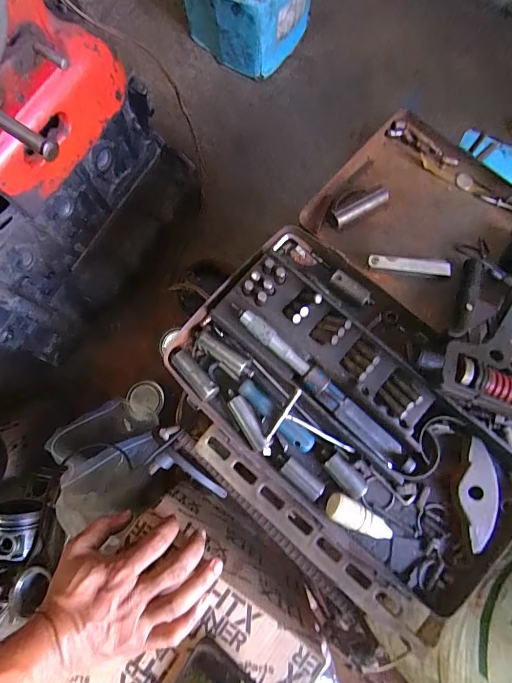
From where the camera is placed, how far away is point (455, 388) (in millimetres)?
340

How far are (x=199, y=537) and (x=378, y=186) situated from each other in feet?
1.359

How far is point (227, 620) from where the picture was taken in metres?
0.353

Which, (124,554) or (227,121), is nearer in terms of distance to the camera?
(124,554)

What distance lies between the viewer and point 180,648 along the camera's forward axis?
34.9 cm

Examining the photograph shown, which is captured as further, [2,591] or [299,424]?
[2,591]

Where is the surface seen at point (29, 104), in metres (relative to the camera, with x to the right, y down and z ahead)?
(-0.281, -0.295, 0.475)

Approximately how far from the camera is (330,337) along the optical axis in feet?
1.229

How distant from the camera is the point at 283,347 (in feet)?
1.199

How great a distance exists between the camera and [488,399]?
13.51 inches

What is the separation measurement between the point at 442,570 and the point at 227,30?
1.001 m

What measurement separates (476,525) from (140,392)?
52.2cm

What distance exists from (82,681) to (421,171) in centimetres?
62.6

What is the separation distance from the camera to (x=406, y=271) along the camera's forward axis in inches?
16.18

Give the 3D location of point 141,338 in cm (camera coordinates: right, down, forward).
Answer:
(-23.2, -0.5, 76.6)

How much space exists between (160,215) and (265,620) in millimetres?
670

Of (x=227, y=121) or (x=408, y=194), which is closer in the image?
(x=408, y=194)

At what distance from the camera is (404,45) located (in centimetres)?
92.3

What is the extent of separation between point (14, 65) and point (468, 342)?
53.9 centimetres

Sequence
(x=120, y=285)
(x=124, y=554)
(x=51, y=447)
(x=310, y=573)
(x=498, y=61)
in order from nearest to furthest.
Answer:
(x=124, y=554) → (x=310, y=573) → (x=51, y=447) → (x=120, y=285) → (x=498, y=61)

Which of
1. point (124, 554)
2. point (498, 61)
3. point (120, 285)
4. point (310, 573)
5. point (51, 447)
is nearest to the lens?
point (124, 554)

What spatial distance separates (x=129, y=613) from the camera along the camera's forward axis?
0.326 meters

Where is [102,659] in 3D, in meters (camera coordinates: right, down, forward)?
(-0.132, 0.274, 0.323)
